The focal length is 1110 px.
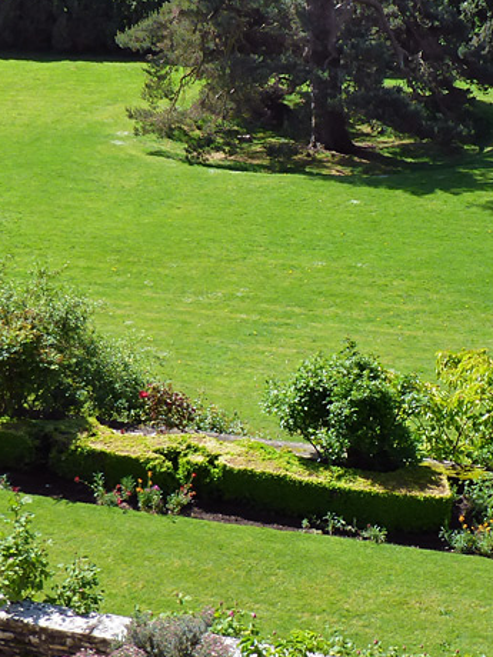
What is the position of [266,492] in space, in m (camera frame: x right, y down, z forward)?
(0.21, 1.59, 11.38)

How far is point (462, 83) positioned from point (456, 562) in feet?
90.6

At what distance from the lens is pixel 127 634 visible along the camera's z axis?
25.7ft

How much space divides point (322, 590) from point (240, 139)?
74.0ft

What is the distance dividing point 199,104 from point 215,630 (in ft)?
72.8

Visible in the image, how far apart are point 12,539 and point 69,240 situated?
525 inches

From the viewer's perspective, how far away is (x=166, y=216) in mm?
23408

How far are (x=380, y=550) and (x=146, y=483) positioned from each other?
2.58 metres

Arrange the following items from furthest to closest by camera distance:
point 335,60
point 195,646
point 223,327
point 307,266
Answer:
point 335,60 → point 307,266 → point 223,327 → point 195,646

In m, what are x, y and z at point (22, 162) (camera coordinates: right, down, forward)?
(-5.44, -4.04, 26.81)

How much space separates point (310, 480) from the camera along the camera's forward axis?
1125cm

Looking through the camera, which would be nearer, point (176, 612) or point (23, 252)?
point (176, 612)

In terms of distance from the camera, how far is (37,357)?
12251mm

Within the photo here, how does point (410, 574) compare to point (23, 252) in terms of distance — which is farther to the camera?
point (23, 252)

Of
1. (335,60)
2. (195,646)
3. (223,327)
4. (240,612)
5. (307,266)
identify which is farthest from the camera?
(335,60)

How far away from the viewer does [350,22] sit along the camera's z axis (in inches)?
1169

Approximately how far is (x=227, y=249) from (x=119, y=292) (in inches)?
130

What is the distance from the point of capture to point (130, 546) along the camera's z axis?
10165 mm

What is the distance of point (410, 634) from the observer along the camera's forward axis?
8779 millimetres

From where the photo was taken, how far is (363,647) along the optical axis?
8.57m

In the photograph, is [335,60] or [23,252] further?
[335,60]

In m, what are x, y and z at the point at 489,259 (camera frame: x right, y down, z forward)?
(4.64, -1.32, 21.10)

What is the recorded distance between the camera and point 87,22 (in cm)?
4016
